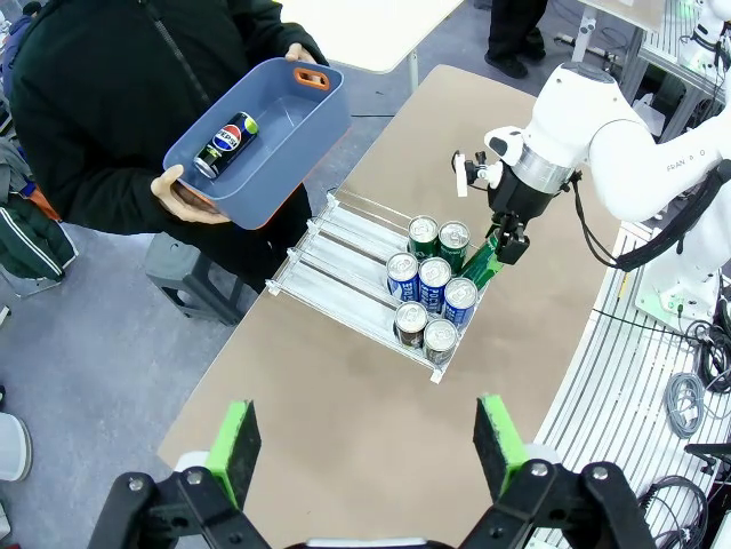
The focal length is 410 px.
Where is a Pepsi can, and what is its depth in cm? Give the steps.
Position in the image: (402, 268)
Edges: (388, 278), (417, 276)
Apparent size = √((417 - 388)² + (278 - 276)²) = 29 px
Physical size ≈ 4.7 cm
Distance from the camera = focal length · physical size / apparent size = 410 · 4.7 / 29 = 66.4 cm
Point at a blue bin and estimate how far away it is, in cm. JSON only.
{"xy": [282, 90], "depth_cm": 69.3}
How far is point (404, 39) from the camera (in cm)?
110.8
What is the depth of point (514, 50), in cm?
206.5
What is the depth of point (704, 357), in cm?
73.7
